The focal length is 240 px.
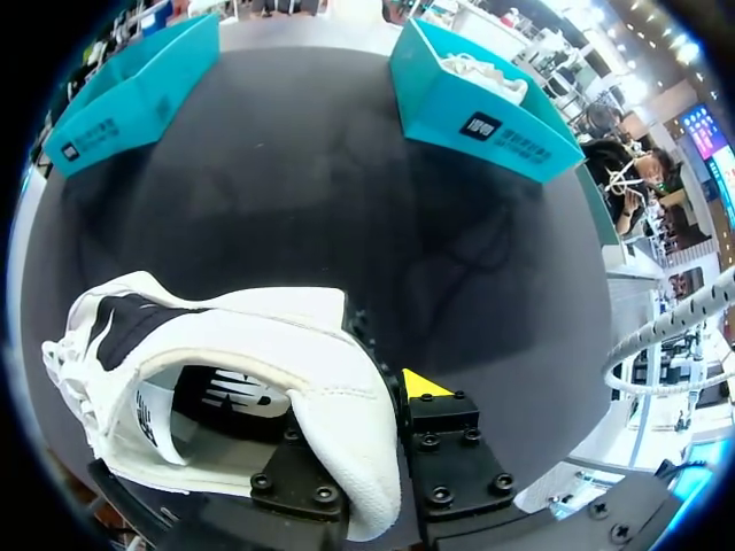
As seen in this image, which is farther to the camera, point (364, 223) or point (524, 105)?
point (524, 105)

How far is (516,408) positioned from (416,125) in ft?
1.509

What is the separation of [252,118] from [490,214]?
0.407 metres

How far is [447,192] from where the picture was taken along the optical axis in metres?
0.334

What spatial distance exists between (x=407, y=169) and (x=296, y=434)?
0.337 m

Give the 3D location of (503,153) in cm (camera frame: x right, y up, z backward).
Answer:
(21.9, 23.6, -35.7)

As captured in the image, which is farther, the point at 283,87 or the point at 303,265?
the point at 283,87

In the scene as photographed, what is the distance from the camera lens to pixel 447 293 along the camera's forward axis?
11.72 inches

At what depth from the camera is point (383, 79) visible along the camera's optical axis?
0.359 meters

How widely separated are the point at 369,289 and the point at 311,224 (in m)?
0.099

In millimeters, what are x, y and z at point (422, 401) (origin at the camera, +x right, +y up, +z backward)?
(15, -47, -86)

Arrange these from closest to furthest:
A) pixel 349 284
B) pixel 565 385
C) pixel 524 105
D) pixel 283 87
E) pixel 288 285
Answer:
pixel 288 285 < pixel 349 284 < pixel 283 87 < pixel 565 385 < pixel 524 105

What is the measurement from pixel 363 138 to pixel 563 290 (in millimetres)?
460

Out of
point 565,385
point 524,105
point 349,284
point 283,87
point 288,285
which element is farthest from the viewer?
point 524,105

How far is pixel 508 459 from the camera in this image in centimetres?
27.7

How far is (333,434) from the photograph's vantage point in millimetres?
61

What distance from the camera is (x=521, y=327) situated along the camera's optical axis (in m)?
0.329

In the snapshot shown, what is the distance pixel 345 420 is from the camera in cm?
6.5

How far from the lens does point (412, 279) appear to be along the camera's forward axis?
11.26 inches

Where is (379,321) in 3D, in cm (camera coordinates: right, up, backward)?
(-0.5, -4.3, -26.3)

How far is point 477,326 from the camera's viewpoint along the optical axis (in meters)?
0.302

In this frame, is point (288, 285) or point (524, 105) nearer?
point (288, 285)

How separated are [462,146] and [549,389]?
45.8 cm
